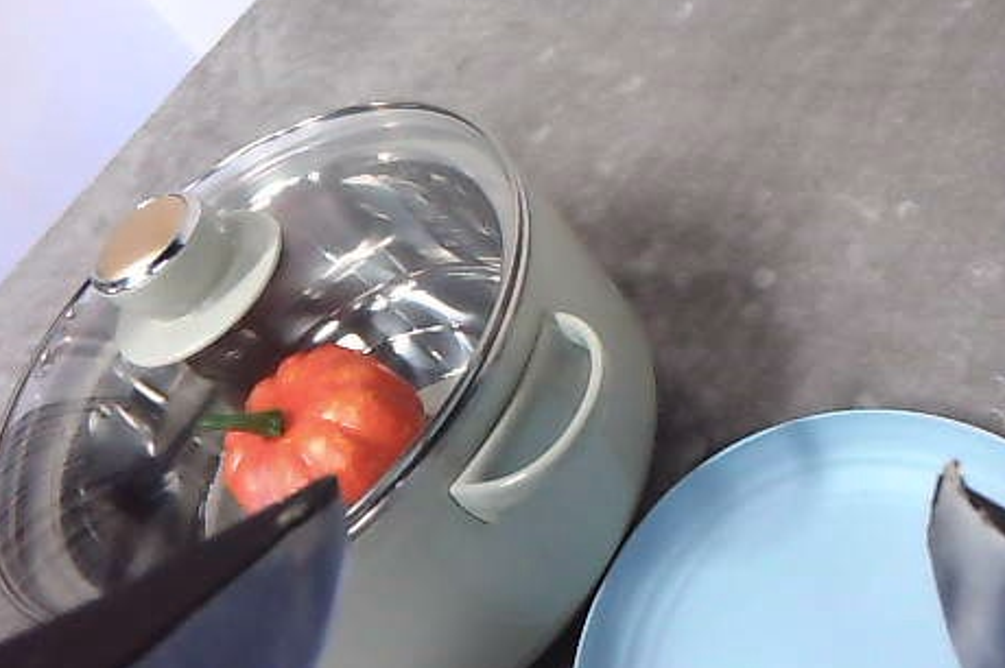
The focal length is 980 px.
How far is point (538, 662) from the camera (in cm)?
40.2
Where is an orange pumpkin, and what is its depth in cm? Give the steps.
Pixel: (328, 411)
Edge pixels: (246, 510), (381, 364)
Size in the image = √((381 - 246)² + (510 - 364)²) = 199 px
True size ≈ 7.5 cm
Distance from the camera = focal length × true size / size in the image = 980 × 7.5 / 199 = 36.9 cm
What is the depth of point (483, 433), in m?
0.32
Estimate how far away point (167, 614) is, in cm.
8.9
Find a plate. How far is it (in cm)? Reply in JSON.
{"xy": [861, 642], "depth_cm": 34.9}
